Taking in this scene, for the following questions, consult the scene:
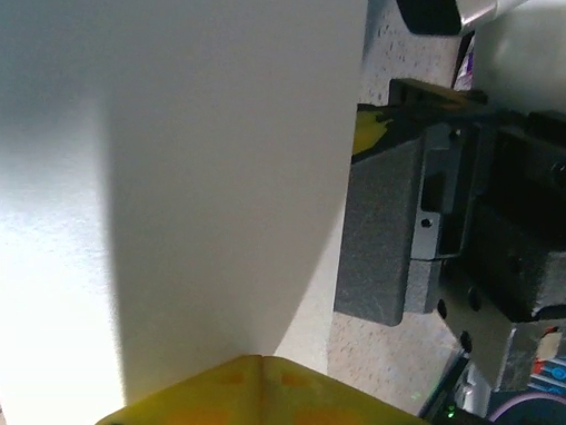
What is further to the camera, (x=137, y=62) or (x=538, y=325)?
(x=538, y=325)

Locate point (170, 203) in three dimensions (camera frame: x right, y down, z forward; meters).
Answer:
(-0.021, -0.002, 0.079)

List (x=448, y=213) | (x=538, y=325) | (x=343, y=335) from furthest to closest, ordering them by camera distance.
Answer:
(x=343, y=335) → (x=448, y=213) → (x=538, y=325)

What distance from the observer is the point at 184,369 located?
3.54 inches

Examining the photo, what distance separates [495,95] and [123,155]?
0.120 m

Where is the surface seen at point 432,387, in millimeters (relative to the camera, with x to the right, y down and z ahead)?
(145, 172, 427)

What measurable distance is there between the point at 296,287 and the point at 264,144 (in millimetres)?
38

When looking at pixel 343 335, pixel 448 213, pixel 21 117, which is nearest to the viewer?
pixel 21 117

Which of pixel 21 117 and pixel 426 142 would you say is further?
pixel 426 142

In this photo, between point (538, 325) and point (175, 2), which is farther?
point (538, 325)

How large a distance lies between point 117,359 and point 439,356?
410 millimetres

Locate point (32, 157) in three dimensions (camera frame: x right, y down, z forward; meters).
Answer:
(-0.042, -0.009, 0.070)

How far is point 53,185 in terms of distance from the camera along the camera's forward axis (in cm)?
7.2

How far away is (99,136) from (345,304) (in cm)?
8.6

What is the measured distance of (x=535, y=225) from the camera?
11.0 centimetres

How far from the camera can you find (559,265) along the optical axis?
10.1 centimetres

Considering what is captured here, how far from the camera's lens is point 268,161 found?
8.9cm

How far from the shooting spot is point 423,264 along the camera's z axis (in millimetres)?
131

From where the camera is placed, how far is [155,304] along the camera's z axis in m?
0.083

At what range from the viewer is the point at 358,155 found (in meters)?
0.115

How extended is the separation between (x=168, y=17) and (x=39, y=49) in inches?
0.83

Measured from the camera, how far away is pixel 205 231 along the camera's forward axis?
8.5 centimetres
